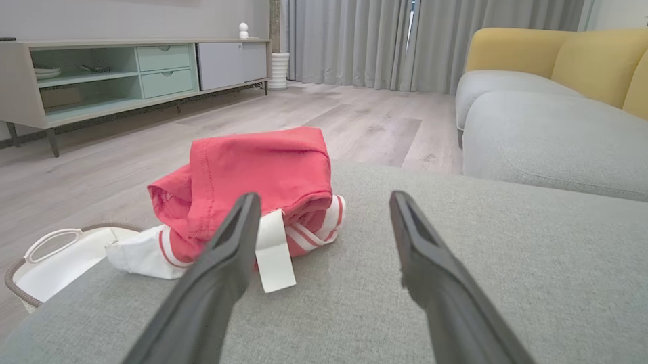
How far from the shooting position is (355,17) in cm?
355.4

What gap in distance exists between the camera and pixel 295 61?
393.7cm

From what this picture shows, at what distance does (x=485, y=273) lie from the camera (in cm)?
28.2

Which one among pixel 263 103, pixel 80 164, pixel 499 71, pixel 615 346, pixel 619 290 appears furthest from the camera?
pixel 263 103

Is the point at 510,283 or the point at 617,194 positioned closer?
the point at 510,283

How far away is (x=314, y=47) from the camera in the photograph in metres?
3.813

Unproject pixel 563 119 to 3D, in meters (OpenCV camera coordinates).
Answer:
(0.663, -0.174, 0.901)

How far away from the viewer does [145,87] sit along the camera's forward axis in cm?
185.1

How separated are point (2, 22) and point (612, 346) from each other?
225.0cm

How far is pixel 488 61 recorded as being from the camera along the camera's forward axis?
8.331 ft

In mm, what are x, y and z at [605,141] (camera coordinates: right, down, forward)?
(632, -92, 723)

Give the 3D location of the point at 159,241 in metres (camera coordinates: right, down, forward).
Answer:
(-0.134, 0.049, 0.270)

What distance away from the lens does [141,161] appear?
1.494 m

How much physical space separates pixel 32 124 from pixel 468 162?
1.811m

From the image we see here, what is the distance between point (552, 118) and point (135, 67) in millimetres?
1932

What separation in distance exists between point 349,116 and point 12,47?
1.863 m

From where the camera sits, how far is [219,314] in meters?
0.071

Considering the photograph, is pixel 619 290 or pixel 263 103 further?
pixel 263 103

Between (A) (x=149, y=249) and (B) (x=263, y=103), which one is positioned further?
(B) (x=263, y=103)

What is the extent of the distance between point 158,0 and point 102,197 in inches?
66.78

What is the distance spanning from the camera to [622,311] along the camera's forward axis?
0.242 meters

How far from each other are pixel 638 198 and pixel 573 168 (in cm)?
11.3

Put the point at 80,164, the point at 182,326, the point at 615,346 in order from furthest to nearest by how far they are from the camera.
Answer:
the point at 80,164 → the point at 615,346 → the point at 182,326
